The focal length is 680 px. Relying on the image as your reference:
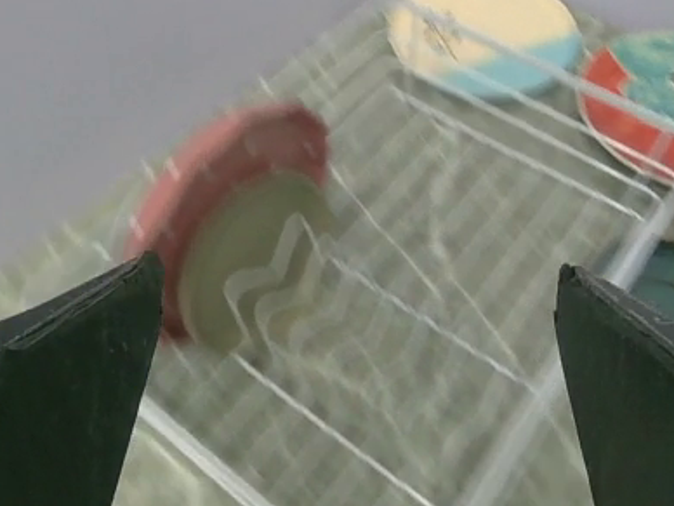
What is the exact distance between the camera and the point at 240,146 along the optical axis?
44.6 cm

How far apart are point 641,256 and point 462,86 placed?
0.25 meters

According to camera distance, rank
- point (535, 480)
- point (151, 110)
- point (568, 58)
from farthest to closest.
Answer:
point (568, 58)
point (151, 110)
point (535, 480)

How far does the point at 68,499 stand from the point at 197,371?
43.7cm

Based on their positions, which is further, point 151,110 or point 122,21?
point 151,110

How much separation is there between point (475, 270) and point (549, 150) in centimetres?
15.7

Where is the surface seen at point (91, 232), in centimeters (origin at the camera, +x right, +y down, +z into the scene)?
(-21.7, -1.9, 61.8)

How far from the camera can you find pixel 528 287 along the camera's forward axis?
0.56m

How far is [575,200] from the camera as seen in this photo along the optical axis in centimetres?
60.6

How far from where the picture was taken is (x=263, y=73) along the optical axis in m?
0.71

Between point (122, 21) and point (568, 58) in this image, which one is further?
point (568, 58)

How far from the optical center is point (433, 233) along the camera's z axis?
1.959 feet

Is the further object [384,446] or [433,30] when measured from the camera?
[433,30]

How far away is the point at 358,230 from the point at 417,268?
6.4cm

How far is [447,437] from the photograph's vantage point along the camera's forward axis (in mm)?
503

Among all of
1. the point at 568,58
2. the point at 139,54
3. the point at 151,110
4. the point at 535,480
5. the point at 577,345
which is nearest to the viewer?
the point at 577,345

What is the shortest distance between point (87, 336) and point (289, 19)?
0.63 m

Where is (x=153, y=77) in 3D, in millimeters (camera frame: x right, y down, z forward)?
(-164, -158, 610)

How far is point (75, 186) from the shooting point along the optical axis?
615 mm

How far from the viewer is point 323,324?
557 millimetres

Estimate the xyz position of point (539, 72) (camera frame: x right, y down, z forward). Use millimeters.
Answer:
(212, -189, 686)

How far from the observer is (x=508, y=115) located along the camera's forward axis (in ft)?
2.18

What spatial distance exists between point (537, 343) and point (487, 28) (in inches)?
14.67
